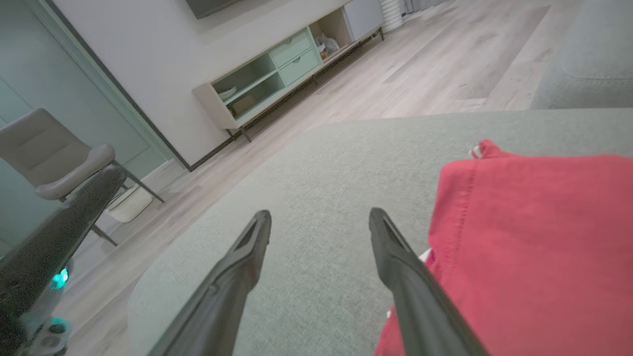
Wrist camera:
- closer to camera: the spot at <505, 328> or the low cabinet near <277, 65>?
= spot at <505, 328>
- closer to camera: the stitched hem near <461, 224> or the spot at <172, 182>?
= stitched hem near <461, 224>
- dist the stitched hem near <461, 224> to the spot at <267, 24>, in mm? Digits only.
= 2588
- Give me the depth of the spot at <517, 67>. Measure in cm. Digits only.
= 103.5
